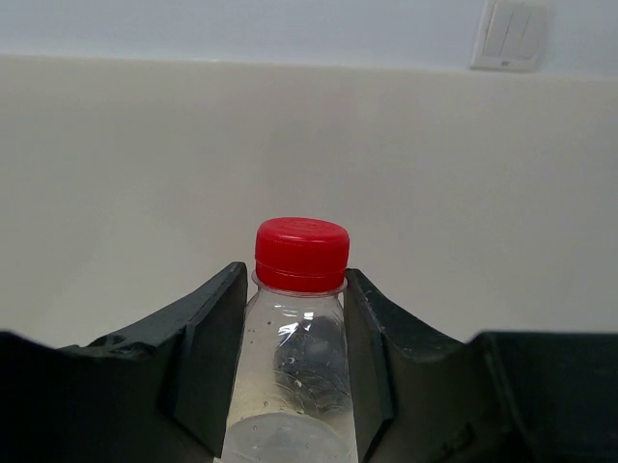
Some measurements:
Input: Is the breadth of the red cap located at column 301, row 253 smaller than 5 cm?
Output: Yes
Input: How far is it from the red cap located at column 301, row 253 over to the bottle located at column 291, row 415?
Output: Approximately 6.3 cm
